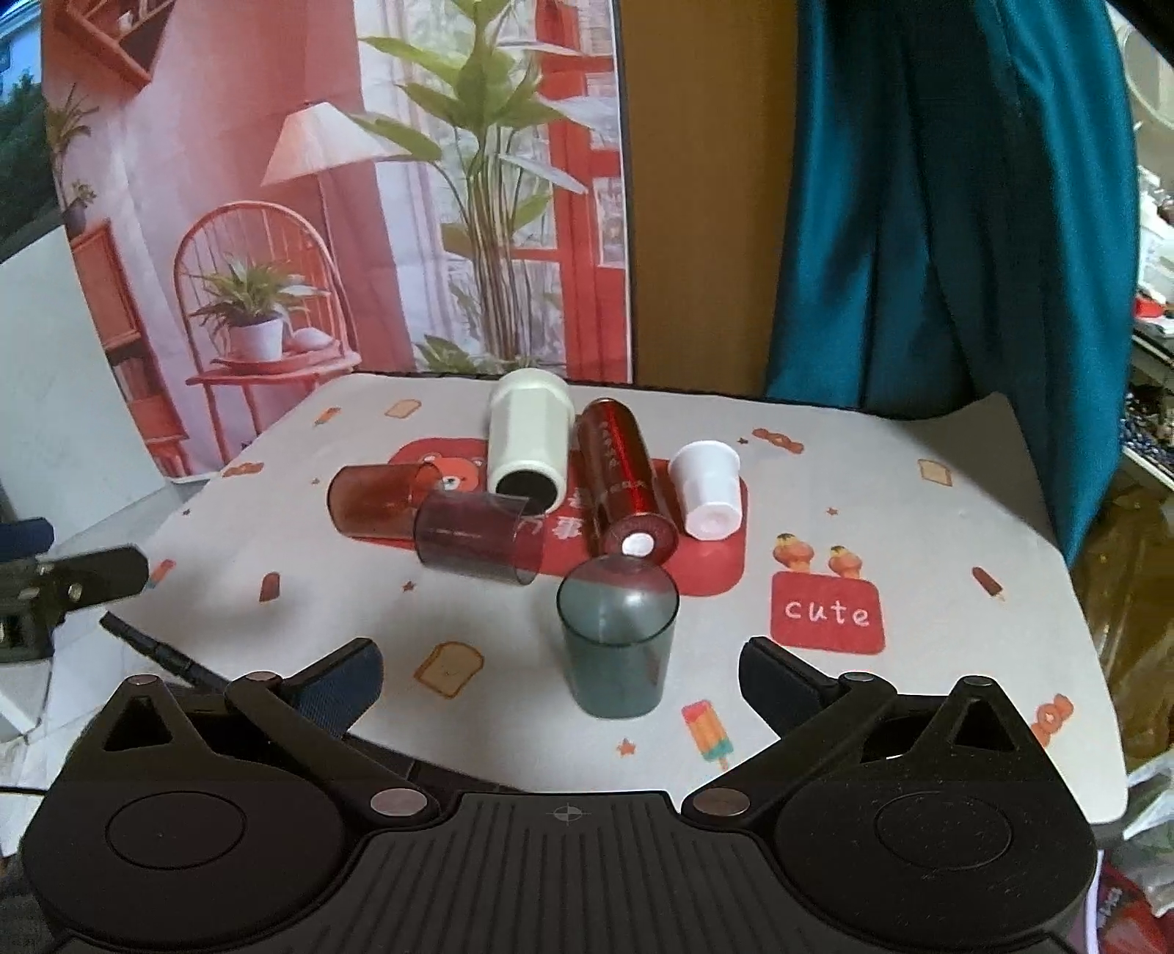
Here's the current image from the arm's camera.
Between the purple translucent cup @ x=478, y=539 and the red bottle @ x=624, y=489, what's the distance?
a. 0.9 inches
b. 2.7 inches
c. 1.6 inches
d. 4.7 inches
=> d
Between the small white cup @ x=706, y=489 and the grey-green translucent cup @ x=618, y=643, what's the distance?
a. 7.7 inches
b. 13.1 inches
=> a
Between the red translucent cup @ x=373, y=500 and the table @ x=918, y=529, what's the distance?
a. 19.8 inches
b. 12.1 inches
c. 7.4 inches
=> a
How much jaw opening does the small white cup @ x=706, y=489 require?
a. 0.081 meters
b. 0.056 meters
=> b
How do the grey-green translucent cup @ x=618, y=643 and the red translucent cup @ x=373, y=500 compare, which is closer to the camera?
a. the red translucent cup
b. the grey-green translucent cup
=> b
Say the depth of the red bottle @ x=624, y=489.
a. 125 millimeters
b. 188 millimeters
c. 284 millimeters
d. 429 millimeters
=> d
